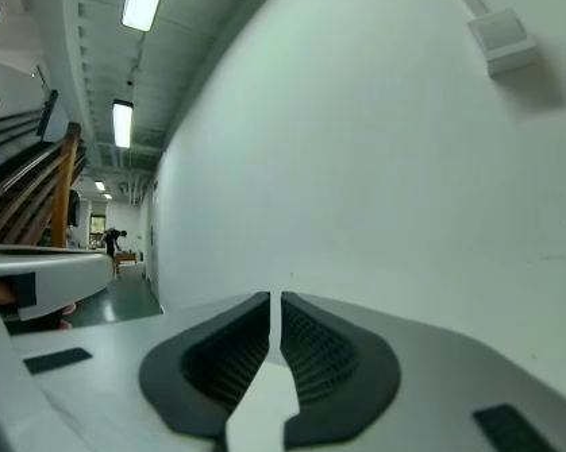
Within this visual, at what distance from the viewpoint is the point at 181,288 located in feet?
4.775

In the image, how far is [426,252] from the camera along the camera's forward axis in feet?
0.981

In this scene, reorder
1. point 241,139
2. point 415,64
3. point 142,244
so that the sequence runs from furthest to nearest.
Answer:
1. point 142,244
2. point 241,139
3. point 415,64

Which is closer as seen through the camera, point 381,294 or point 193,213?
point 381,294

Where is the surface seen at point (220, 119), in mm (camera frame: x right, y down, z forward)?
(-326, -555, 946)

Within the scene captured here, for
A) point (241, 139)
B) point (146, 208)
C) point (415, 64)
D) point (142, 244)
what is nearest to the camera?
point (415, 64)

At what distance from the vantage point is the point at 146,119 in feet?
7.298

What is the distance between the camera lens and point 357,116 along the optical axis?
0.380 meters

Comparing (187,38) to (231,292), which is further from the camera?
(187,38)

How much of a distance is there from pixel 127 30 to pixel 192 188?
1.442 metres

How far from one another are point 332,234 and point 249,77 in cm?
76.4

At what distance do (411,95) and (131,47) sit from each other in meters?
2.124

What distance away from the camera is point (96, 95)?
1.511 m

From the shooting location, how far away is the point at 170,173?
197.7cm

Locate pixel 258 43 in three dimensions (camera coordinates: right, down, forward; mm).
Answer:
(-99, -800, 683)

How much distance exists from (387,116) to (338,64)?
8.31 inches

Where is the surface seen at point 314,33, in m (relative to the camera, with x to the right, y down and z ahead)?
(0.105, -0.572, 0.448)

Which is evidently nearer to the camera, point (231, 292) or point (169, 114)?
point (231, 292)

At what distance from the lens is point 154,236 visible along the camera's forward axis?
281.0cm

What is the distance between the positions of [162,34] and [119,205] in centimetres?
402.7

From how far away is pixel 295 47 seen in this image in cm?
51.3

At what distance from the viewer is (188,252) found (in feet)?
4.313

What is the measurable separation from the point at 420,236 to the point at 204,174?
107.8 cm
